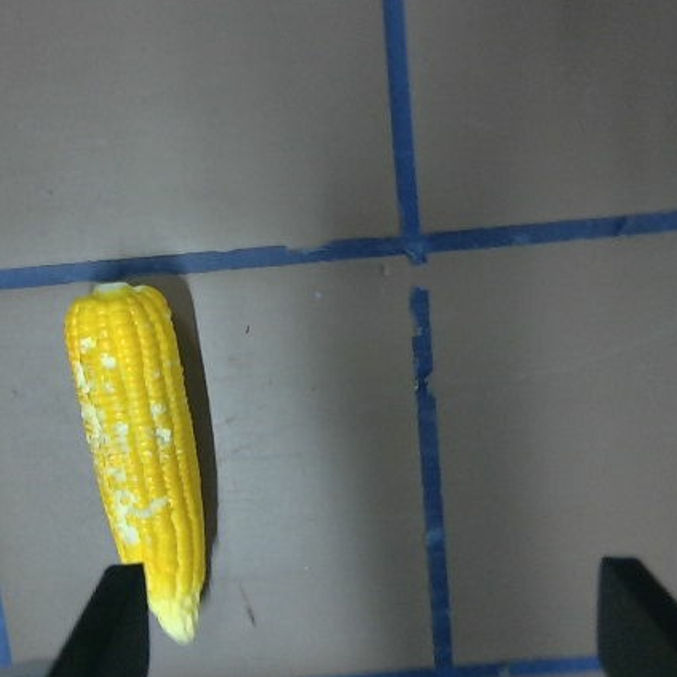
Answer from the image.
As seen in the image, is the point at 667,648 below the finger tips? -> Yep.
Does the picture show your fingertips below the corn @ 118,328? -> Yep.
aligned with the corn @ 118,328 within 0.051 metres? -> nope
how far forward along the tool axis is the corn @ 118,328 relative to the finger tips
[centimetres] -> Approximately 16.5 centimetres.
